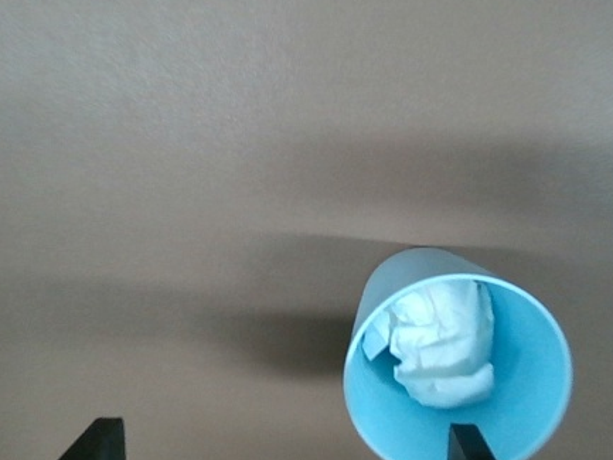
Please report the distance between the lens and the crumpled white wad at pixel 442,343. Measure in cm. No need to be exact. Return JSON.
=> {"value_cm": 22}
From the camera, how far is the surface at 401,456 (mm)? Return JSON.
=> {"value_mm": 191}
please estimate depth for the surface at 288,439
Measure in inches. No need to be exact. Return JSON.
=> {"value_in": 11}
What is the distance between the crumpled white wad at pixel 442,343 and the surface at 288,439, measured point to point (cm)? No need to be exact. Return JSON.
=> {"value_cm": 11}
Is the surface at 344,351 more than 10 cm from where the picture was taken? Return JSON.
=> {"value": true}
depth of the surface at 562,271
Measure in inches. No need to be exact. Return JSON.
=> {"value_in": 10}
